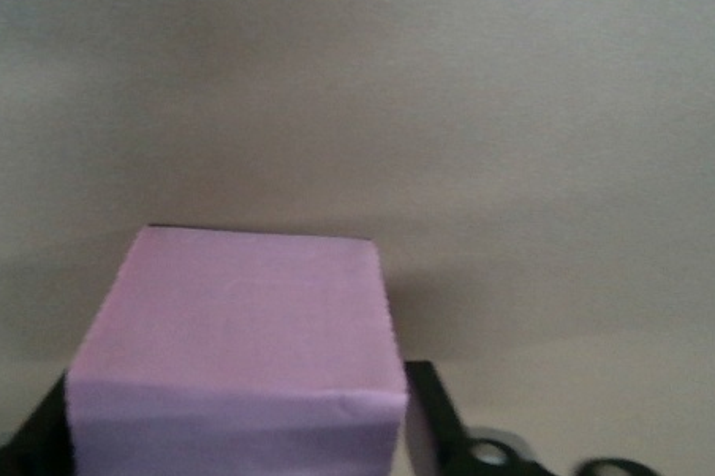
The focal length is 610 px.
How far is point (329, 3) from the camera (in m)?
0.142
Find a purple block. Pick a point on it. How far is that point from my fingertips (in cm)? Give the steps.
Where the fingertips would meet: at (252, 378), depth ≈ 16.4 cm
Purple block: at (238, 378), depth ≈ 11.2 cm
Ahead = object depth - fingertip depth = 11.2 - 16.4 = -5.2 cm
Right of the fingertips ≈ 0.1 cm
Down from the fingertips ≈ -1.9 cm
Straight-line distance = √(ahead² + right² + down²) = √((-5.2)² + 0.1² + (-1.9)²) = 5.5 cm
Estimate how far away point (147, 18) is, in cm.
14.4
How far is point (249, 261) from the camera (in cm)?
15.0
